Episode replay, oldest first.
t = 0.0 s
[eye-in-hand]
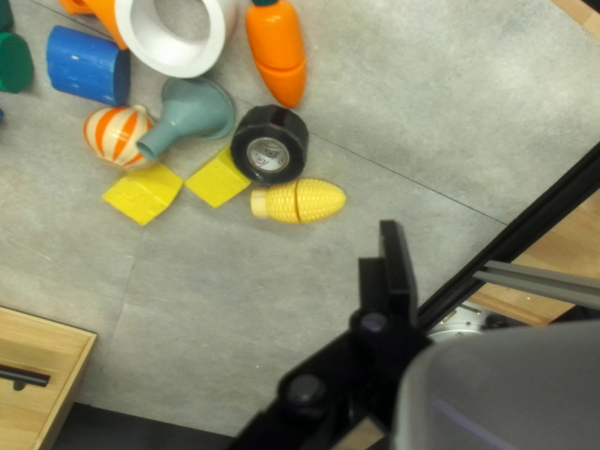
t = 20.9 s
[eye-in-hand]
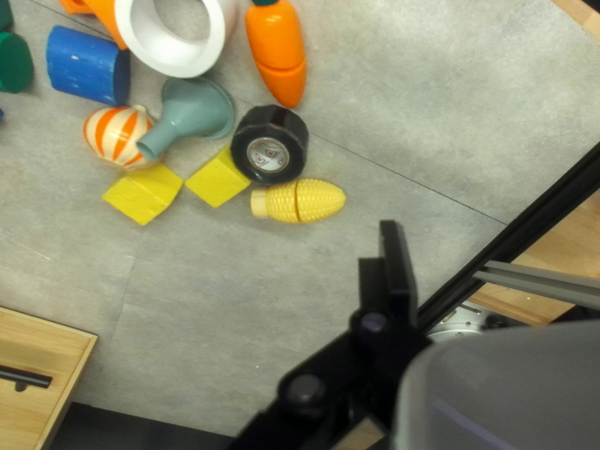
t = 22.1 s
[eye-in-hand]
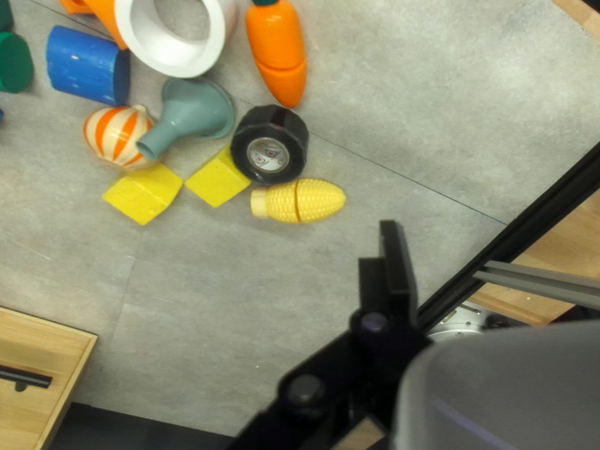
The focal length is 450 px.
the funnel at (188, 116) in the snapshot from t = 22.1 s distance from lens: 323 mm
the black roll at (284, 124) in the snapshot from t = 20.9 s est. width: 56 mm
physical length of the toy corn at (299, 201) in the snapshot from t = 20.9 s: 80 mm
